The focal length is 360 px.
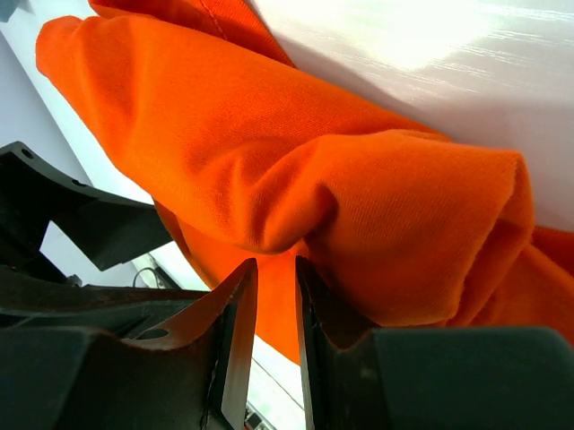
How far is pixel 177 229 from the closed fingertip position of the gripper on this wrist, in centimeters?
10.0

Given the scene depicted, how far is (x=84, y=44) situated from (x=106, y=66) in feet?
0.040

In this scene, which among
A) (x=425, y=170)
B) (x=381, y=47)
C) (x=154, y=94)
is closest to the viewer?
(x=425, y=170)

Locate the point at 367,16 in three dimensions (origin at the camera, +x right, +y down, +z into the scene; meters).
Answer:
(0.023, -0.058, 0.101)

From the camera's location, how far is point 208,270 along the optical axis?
0.217 m

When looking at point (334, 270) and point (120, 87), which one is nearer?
point (334, 270)

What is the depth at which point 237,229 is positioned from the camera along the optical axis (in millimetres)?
114

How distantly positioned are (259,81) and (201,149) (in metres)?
0.029

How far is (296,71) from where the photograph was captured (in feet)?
0.374

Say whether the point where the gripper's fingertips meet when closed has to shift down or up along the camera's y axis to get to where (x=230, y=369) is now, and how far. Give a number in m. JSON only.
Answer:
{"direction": "down", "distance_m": 0.020}

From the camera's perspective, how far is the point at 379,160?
8.8 centimetres

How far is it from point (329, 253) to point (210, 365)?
0.049m

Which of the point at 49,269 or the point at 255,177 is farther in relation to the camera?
the point at 49,269

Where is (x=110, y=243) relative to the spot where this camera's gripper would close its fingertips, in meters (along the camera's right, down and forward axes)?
(-0.119, -0.001, 0.097)

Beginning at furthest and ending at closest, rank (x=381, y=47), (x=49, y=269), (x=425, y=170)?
1. (x=49, y=269)
2. (x=381, y=47)
3. (x=425, y=170)

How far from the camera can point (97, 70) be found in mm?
135

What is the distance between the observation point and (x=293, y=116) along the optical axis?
0.357 feet

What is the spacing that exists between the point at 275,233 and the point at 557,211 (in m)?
0.078

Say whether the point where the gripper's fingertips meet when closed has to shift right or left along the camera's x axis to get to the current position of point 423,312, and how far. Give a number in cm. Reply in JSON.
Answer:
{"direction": "right", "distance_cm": 4.0}

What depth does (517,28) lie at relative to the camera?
7.8 cm

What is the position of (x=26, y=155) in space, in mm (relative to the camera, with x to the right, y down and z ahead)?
(-160, -38, 214)

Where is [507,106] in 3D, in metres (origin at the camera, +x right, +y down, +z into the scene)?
(0.055, -0.028, 0.089)

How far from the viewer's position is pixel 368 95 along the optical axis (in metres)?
0.116

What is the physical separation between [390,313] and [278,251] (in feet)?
0.126

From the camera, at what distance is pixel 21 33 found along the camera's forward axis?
381 mm

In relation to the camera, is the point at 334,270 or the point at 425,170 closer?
the point at 425,170

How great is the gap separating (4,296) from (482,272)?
0.165 m
